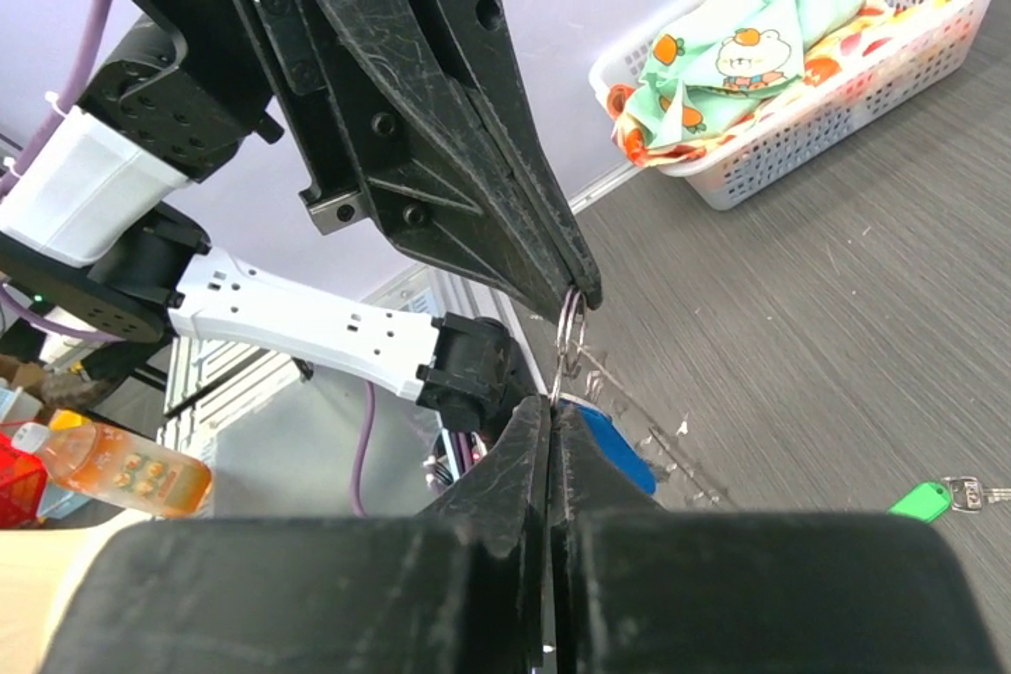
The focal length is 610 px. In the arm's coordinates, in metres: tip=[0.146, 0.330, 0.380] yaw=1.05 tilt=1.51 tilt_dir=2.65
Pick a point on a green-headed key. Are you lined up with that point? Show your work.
Green-headed key: at (923, 499)
Spot straight below the gripper: (784, 653)
Gap right in the picture ≈ 0.116 m
Gap up in the picture ≈ 0.087 m
Picture right, in the arm's axes = (cos(yaw), sin(yaw)) = (cos(1.05), sin(1.05)) = (0.498, 0.867)
Picture up, in the arm's axes = (-sin(yaw), cos(yaw)) = (-0.867, 0.498)
Move = gap right * picture right + gap up * picture up = 0.116 * (0.498, 0.867) + 0.087 * (-0.867, 0.498) = (-0.018, 0.144) m
Target = tip + move = (0.146, 0.330) + (-0.018, 0.144) = (0.128, 0.474) m
Length of the move = sqrt((-0.018)^2 + 0.144^2) = 0.145 m
Lined up (within 0.02 m)? 0.145 >= 0.02, so no
